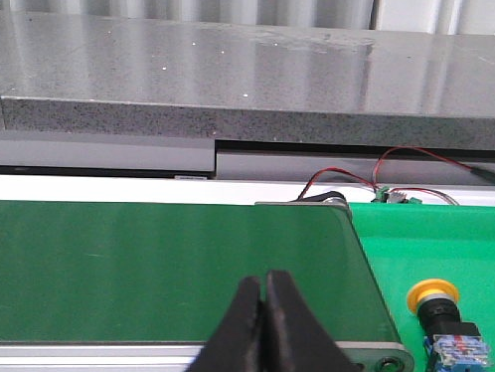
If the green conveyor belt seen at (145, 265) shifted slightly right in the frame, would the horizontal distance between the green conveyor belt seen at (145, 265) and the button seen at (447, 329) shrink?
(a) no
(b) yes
b
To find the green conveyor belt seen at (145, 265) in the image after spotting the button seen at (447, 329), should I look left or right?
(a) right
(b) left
b
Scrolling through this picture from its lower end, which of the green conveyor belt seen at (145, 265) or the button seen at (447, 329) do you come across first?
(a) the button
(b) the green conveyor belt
a
